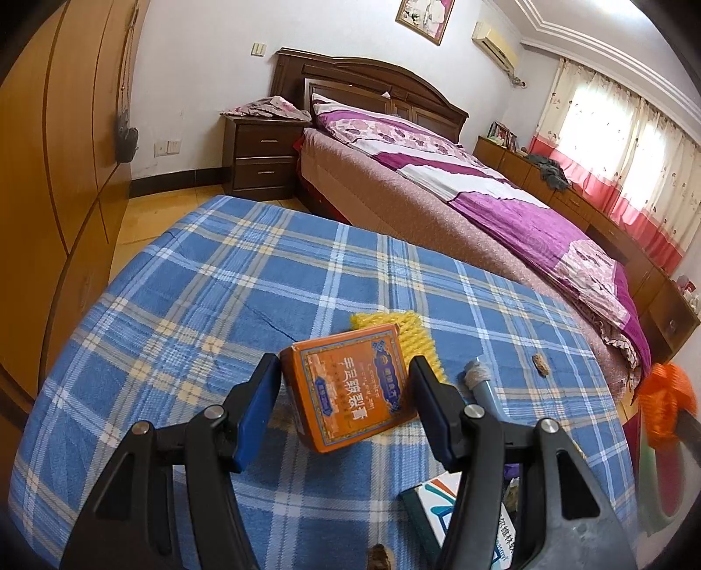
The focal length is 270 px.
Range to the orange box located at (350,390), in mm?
The camera is 99 millimetres from the orange box located at (350,390).
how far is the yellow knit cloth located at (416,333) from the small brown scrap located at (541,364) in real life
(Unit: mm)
The distance is about 155 millimetres.
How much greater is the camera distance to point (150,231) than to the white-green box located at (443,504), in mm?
Point (150,231) is farther by 998 millimetres.
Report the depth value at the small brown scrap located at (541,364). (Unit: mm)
The depth is 217 millimetres.
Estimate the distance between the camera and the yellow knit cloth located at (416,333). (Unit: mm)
Roughly 194 millimetres from the viewpoint.
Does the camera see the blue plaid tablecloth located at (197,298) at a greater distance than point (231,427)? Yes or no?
yes
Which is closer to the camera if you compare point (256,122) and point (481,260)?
Point (481,260) is closest.
